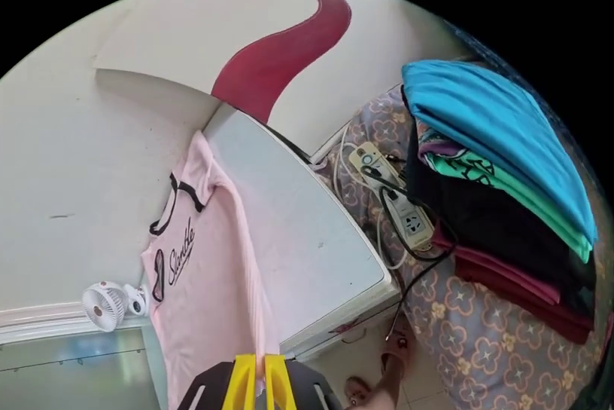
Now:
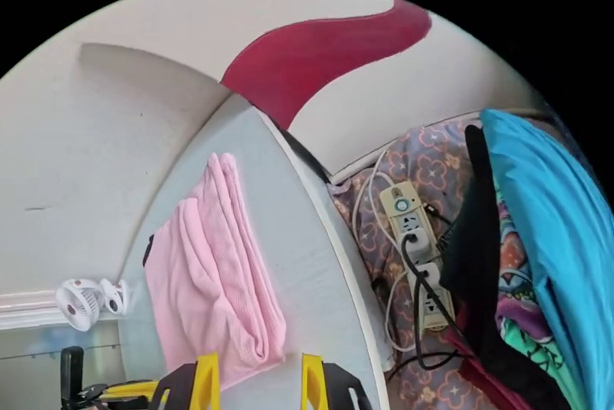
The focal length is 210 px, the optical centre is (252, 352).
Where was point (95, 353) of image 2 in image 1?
[122, 359]
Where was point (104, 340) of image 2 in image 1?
[129, 345]
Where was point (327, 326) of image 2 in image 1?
[313, 216]
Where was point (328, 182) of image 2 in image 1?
[308, 162]
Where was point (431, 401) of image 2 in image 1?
[443, 315]
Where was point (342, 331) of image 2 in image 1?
[324, 214]
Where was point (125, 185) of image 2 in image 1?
[141, 192]
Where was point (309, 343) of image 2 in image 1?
[303, 234]
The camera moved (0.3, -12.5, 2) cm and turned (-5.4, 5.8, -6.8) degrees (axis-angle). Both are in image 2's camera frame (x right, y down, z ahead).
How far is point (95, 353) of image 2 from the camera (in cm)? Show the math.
In image 1: (122, 359)
Lens distortion: too large to triangulate
Estimated depth ≈ 72.9 cm
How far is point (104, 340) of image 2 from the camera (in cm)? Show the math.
In image 1: (129, 345)
Lens distortion: too large to triangulate
Estimated depth ≈ 75.3 cm
